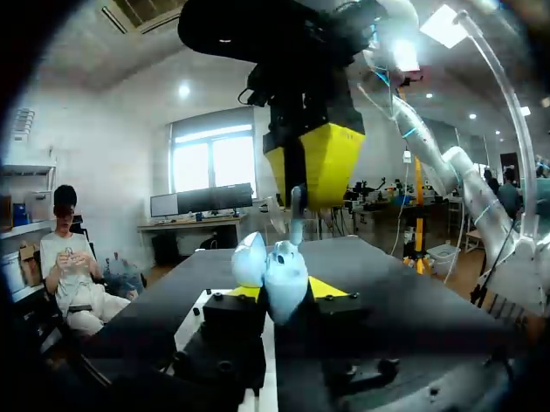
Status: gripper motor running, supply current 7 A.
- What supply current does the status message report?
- 7 A
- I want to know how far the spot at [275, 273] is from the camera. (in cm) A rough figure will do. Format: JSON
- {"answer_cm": 10}
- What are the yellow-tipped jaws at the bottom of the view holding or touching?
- They are at a pale, light blue and white rounded object.
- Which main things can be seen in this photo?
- Robot arms, a dark table, a seated person, monitors, a desk, a window, shelves, ceiling lights
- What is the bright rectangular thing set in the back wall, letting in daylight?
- A window
